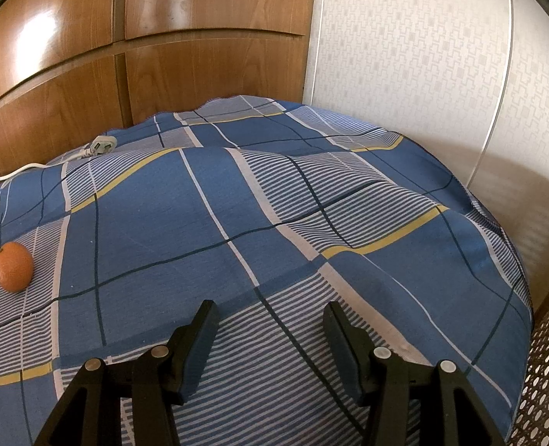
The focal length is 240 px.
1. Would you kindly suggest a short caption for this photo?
Robot gripper above a plaid-covered bed
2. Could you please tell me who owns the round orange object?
I'm afraid I can't tell from the photo who owns it.
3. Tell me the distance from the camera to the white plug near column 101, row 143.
23.9 cm
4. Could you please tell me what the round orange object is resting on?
The round orange object is resting on a blue plaid fabric cover.
